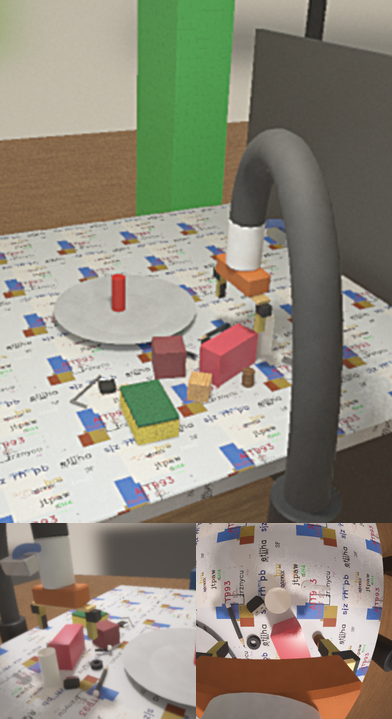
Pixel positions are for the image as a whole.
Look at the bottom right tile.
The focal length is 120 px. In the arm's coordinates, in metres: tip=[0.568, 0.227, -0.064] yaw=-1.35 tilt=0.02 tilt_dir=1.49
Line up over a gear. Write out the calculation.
Gear: at (251, 644)
Going straight down, the gripper lands at: (273, 639)
Error right in the picture ≈ -0.048 m
Error up in the picture ≈ -0.034 m
Picture right, in the arm's axes = (cos(yaw), sin(yaw)) = (cos(-1.35), sin(-1.35)) = (0.219, -0.976)
Picture up, in the arm's axes = (-sin(yaw), cos(yaw)) = (0.976, 0.219)
Move = error right · picture right + error up · picture up = -0.048 · (0.219, -0.976) + (-0.034) · (0.976, 0.219) = (-0.044, 0.039) m
Goal = tip + move = (0.568, 0.227) + (-0.044, 0.039) = (0.524, 0.266) m
Distance to move = √((-0.044)² + 0.039²) = 0.059 m
Lined up before moving (within 0.02 m)? 0.059 ≥ 0.02, so no
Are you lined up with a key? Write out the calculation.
Key: at (312, 587)
Going straight down, the gripper lands at: (273, 639)
Error right in the picture ≈ 0.066 m
Error up in the picture ≈ 0.070 m
Picture right, in the arm's axes = (cos(yaw), sin(yaw)) = (cos(-1.35), sin(-1.35)) = (0.219, -0.976)
Picture up, in the arm's axes = (-sin(yaw), cos(yaw)) = (0.976, 0.219)
Move = error right · picture right + error up · picture up = 0.066 · (0.219, -0.976) + 0.070 · (0.976, 0.219) = (0.083, -0.049) m
Goal = tip + move = (0.568, 0.227) + (0.083, -0.049) = (0.651, 0.178) m
Distance to move = √(0.083² + (-0.049)²) = 0.096 m
Lined up (within 0.02 m)? 0.096 ≥ 0.02, so no
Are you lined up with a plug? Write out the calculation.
Plug: at (256, 605)
Going straight down, the gripper lands at: (273, 639)
Error right in the picture ≈ -0.032 m
Error up in the picture ≈ 0.041 m
Picture right, in the arm's axes = (cos(yaw), sin(yaw)) = (cos(-1.35), sin(-1.35)) = (0.219, -0.976)
Picture up, in the arm's axes = (-sin(yaw), cos(yaw)) = (0.976, 0.219)
Move = error right · picture right + error up · picture up = -0.032 · (0.219, -0.976) + 0.041 · (0.976, 0.219) = (0.033, 0.040) m
Goal = tip + move = (0.568, 0.227) + (0.033, 0.040) = (0.601, 0.267) m
Distance to move = √(0.033² + 0.040²) = 0.052 m
Lined up (within 0.02 m)? 0.052 ≥ 0.02, so no
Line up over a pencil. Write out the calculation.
Pencil: at (234, 622)
Going straight down, the gripper lands at: (273, 639)
Error right in the picture ≈ -0.075 m
Error up in the picture ≈ 0.011 m
Picture right, in the arm's axes = (cos(yaw), sin(yaw)) = (cos(-1.35), sin(-1.35)) = (0.219, -0.976)
Picture up, in the arm's axes = (-sin(yaw), cos(yaw)) = (0.976, 0.219)
Move = error right · picture right + error up · picture up = -0.075 · (0.219, -0.976) + 0.011 · (0.976, 0.219) = (-0.006, 0.076) m
Goal = tip + move = (0.568, 0.227) + (-0.006, 0.076) = (0.562, 0.303) m
Distance to move = √((-0.006)² + 0.076²) = 0.076 m
Lined up before moving (within 0.02 m)? 0.076 ≥ 0.02, so no
